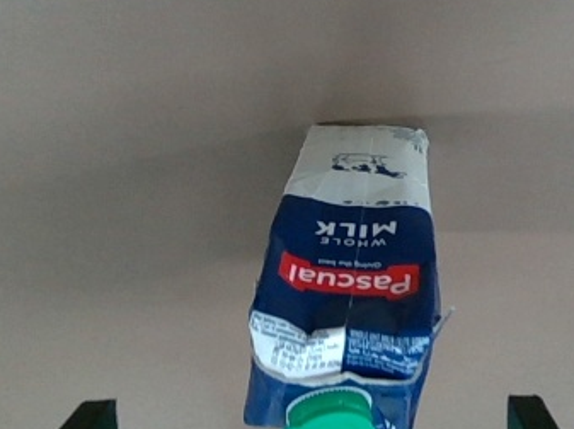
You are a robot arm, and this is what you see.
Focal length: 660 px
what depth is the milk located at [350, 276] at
About 10.4 inches.

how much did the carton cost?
Can't tell from the photo.

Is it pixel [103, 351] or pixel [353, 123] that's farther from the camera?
Pixel [103, 351].

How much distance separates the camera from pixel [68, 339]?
About 21.6 inches.

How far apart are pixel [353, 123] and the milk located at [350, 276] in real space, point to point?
About 6.5 inches.

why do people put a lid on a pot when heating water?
It keeps the heat in so the water boils faster.

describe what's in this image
A blue and white Pascual whole milk carton with a green cap appears upside down against a plain greyish-beige surface, with two dark gripper tips at the bottom edge.

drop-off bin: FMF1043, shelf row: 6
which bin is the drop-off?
The drop-off bin is FMF1043.

